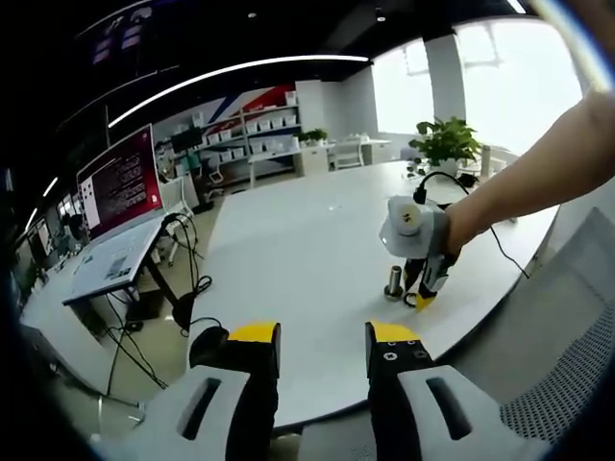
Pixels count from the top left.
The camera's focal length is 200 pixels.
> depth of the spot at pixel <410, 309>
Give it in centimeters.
approx. 31.5 centimeters
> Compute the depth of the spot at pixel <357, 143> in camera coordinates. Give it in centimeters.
approx. 322.1 centimeters
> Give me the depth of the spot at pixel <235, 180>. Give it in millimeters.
approx. 4636 millimeters
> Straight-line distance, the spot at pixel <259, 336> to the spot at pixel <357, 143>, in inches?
approx. 141.6 inches
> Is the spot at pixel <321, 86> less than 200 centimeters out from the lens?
no
